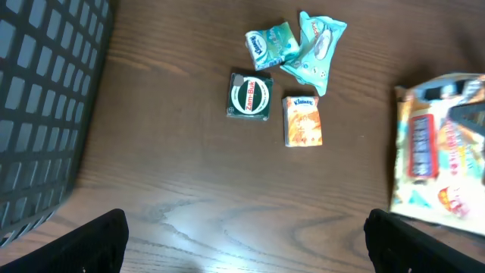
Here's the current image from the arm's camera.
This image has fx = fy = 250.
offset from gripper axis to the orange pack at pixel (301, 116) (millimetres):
right 83, down 58
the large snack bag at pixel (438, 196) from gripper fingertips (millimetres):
409
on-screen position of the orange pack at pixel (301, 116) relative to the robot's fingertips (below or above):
above
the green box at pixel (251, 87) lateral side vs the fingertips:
right
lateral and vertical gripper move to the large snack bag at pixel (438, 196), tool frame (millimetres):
right 296, down 173
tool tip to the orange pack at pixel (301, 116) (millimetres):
282
